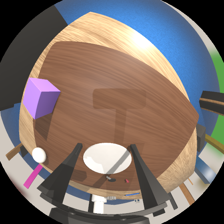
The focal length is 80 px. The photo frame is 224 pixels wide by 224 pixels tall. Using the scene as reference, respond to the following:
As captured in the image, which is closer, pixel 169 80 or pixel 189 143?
pixel 169 80

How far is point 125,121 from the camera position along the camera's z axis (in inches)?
4.48

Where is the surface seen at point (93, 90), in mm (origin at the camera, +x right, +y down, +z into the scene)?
(-27, -30, 102)

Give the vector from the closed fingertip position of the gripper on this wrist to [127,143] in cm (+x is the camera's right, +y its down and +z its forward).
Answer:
(3.8, -0.5, 0.3)

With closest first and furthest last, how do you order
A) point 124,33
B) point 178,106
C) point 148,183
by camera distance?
point 148,183 → point 124,33 → point 178,106

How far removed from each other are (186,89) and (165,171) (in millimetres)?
1281

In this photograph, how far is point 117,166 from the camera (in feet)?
0.436

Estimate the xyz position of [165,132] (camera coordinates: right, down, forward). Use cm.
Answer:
(10.8, 4.0, 12.2)

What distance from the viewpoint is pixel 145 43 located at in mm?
86

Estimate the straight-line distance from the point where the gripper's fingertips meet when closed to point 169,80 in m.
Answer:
0.162

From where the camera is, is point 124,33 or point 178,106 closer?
point 124,33

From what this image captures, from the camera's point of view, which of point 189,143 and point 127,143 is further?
point 189,143

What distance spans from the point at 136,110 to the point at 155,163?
0.158 meters

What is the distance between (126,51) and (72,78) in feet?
0.306

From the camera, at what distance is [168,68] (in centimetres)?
9.7

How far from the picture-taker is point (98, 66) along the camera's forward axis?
9.4 centimetres

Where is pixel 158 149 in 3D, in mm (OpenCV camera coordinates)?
(104, 81, 131)

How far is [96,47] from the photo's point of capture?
86mm

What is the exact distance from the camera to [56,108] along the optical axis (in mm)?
106

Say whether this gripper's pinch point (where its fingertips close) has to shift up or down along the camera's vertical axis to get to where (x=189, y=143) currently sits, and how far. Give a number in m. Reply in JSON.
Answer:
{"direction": "down", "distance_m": 0.046}

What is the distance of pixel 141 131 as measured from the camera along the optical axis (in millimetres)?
119

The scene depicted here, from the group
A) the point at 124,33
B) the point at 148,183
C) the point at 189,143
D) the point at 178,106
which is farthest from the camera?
the point at 189,143

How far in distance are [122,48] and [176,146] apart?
25.0cm

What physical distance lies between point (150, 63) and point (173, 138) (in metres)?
0.164

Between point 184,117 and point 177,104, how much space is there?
5.0 cm

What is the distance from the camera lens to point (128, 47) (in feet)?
0.293
